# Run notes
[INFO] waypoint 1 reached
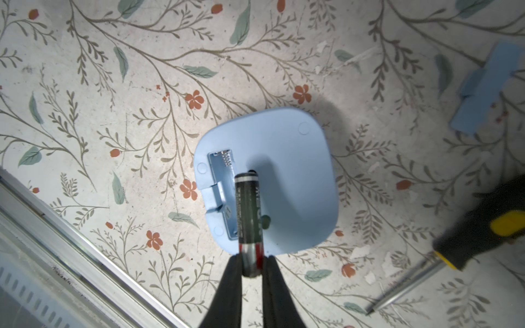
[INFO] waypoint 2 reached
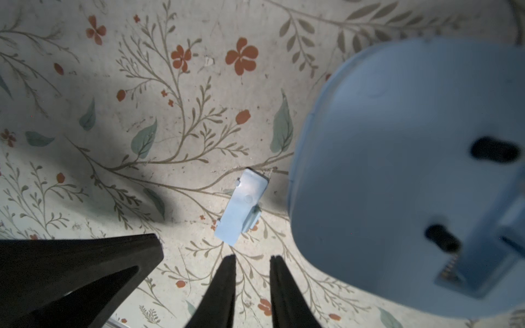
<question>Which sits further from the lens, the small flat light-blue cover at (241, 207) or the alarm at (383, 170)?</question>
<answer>The small flat light-blue cover.</answer>
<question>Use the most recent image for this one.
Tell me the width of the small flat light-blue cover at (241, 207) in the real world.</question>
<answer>2.3 centimeters.</answer>
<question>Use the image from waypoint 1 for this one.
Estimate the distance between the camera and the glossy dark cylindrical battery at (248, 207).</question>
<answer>9.1 centimeters.</answer>
